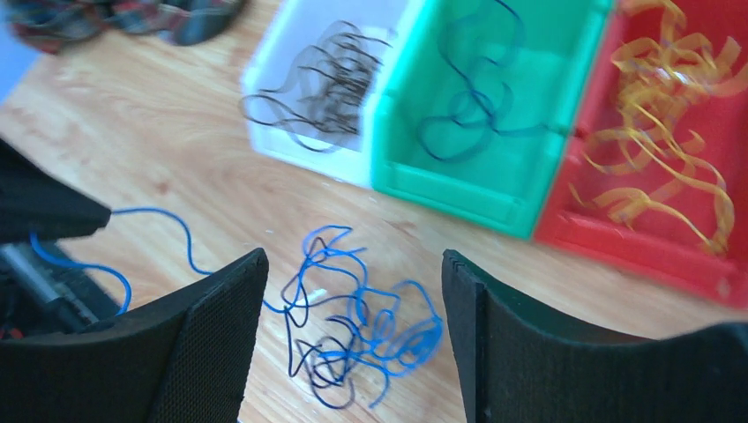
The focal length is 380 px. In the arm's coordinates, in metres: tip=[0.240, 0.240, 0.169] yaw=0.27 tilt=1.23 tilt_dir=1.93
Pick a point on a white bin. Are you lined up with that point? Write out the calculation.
White bin: pixel (383, 18)
Spot straight below the gripper: (417, 302)
Offset right in the image: about -0.016 m
Offset up in the image: about 0.259 m
Image right, in the arm's axes = (cos(yaw), sin(yaw)) = (cos(0.27), sin(0.27)) = (0.964, 0.267)
Image up, in the arm's axes = (-sin(yaw), cos(yaw)) = (-0.267, 0.964)
Move = offset right * image right + offset up * image up = -0.016 * (0.964, 0.267) + 0.259 * (-0.267, 0.964) = (-0.085, 0.245) m
Target = tip + move = (0.240, 0.240) + (-0.085, 0.245) = (0.155, 0.485) m
Distance to move = sqrt((-0.085)^2 + 0.245^2) = 0.259 m
Lined up (within 0.02 m)? 0.259 >= 0.02, so no
